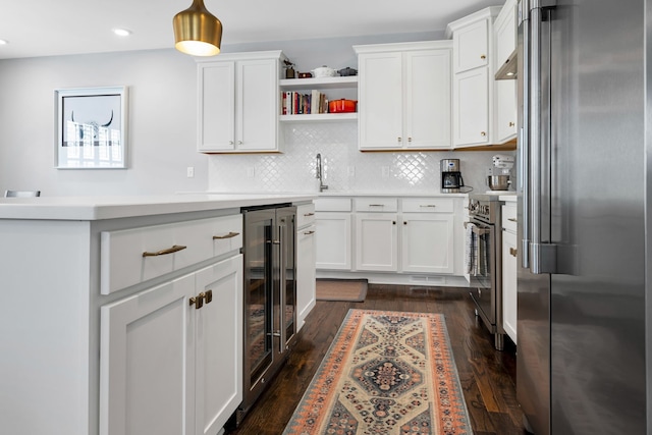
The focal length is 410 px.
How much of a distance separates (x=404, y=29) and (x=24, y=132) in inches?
189

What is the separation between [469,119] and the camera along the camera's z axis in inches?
150

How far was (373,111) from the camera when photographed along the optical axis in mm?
4145

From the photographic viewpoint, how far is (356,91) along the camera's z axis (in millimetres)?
4488

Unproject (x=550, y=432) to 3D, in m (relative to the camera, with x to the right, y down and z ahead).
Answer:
(0.66, 0.64, 1.20)

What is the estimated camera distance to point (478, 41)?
12.1 feet

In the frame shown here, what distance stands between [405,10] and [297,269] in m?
2.93

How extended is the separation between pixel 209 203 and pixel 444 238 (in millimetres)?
3081

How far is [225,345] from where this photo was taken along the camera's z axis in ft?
4.38

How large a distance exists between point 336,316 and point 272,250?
1.36 metres

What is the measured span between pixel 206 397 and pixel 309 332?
1.47 m

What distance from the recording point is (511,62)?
2115mm

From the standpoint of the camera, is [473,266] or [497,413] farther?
[473,266]

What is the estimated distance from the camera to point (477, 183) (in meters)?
4.25

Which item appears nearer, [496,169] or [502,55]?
[502,55]

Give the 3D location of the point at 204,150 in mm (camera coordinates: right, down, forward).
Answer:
(-1353, -747, 4523)

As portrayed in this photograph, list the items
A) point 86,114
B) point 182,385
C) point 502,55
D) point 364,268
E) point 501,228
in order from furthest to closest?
1. point 86,114
2. point 364,268
3. point 502,55
4. point 501,228
5. point 182,385

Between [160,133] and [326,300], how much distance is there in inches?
118

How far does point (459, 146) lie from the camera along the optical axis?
393cm

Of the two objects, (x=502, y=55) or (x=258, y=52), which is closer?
(x=502, y=55)

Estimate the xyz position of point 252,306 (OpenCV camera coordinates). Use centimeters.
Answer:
(-29, 35, 159)

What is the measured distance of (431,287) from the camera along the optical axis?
4.00m

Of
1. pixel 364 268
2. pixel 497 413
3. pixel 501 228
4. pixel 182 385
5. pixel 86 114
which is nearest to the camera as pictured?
pixel 182 385
